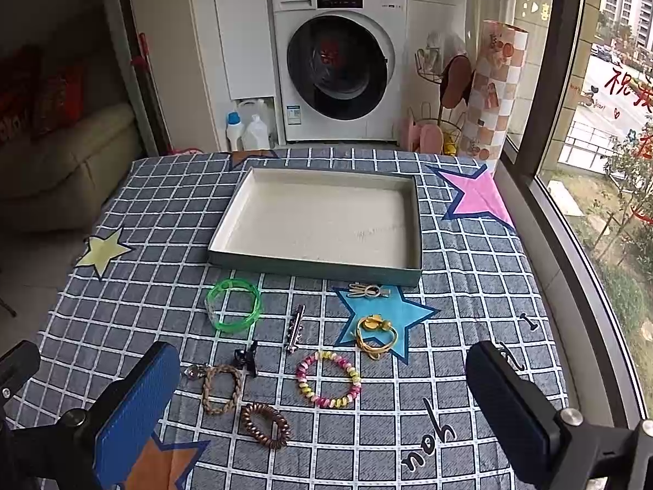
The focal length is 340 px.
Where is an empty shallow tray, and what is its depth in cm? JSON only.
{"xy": [317, 264], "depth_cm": 42.8}
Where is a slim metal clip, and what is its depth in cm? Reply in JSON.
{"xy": [296, 327], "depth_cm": 39.4}
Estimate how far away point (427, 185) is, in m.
0.58
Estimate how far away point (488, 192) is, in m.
0.57
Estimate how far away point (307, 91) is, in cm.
145.9
